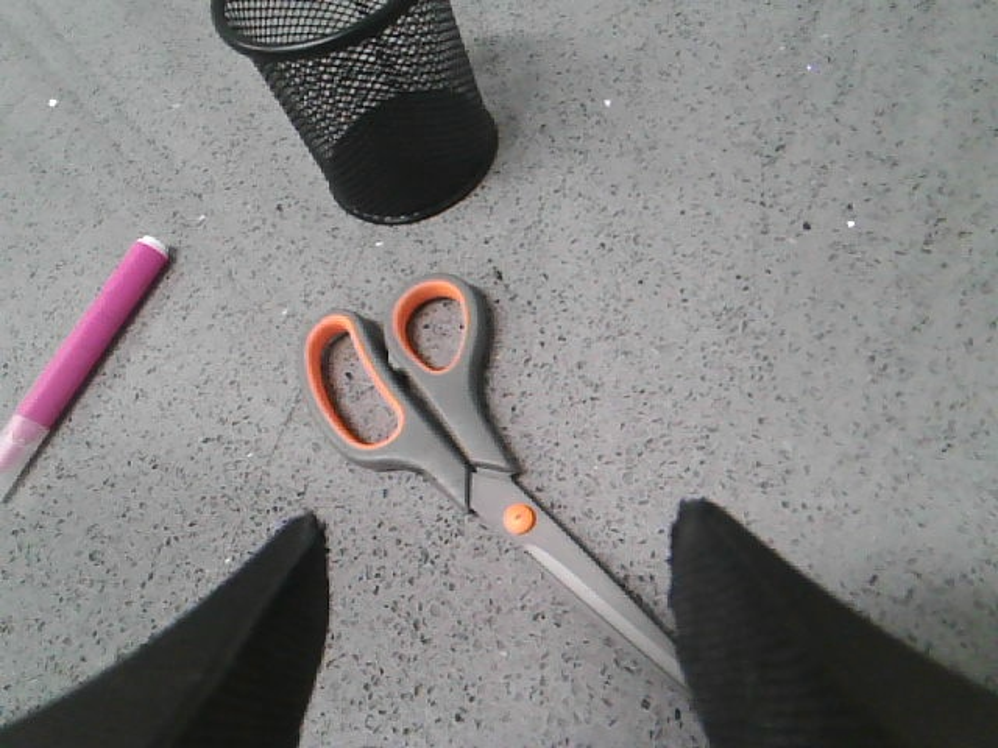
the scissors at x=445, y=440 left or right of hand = left
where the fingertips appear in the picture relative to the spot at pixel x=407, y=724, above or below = above
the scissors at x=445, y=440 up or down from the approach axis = down
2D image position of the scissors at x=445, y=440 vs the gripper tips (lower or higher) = higher
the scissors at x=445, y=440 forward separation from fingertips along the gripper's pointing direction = 144mm
